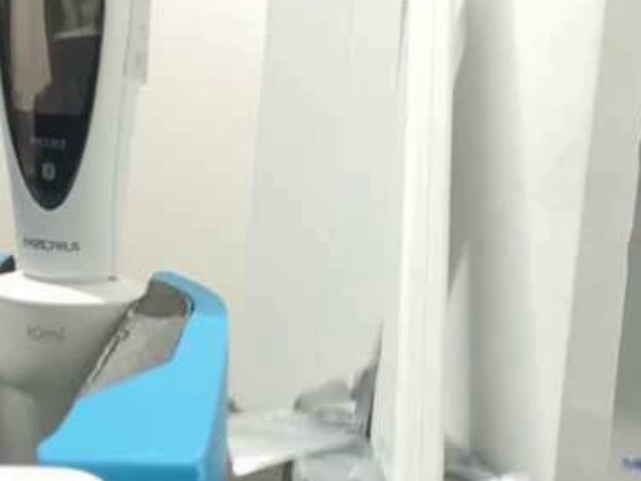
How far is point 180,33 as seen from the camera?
44.23 inches

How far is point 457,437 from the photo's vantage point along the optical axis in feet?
1.273

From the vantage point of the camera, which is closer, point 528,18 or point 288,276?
point 528,18

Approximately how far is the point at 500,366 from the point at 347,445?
8.2cm

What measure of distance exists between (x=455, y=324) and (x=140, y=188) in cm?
83.7

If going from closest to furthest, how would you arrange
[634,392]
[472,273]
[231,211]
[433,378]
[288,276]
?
[433,378] → [472,273] → [288,276] → [634,392] → [231,211]

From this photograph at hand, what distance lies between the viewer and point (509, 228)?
1.186 ft

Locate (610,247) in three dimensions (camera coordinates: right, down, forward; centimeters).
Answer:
(12.7, 0.3, 33.7)

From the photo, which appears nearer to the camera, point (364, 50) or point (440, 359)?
point (440, 359)

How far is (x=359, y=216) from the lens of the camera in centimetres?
46.7

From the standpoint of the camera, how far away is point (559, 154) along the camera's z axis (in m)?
0.337

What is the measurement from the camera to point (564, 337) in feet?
1.093

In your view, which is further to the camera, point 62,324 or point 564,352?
point 564,352

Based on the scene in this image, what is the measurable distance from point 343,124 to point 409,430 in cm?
23.7

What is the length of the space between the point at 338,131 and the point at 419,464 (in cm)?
24.9

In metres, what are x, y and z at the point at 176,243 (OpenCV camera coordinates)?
(-0.220, 0.005, 1.140)

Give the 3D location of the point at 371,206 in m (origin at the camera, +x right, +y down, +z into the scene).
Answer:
(0.031, -0.021, 0.455)

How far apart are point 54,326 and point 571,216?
0.263 meters

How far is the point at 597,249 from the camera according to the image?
1.094 feet

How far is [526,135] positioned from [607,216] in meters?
0.052

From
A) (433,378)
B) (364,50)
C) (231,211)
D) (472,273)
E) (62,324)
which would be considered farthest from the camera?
(231,211)

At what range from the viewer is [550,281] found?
340 mm

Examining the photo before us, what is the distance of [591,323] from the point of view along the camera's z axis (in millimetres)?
337
